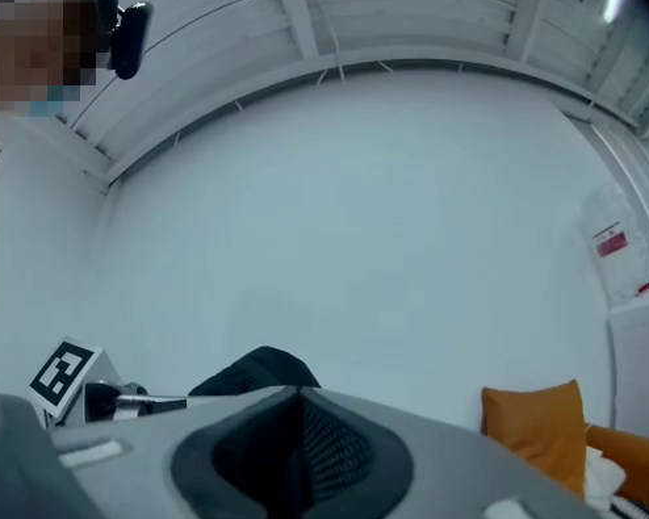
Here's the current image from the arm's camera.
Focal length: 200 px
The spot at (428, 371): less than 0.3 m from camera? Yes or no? no
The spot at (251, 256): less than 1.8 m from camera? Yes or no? yes
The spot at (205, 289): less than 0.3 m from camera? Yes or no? no
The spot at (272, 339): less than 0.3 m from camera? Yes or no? no
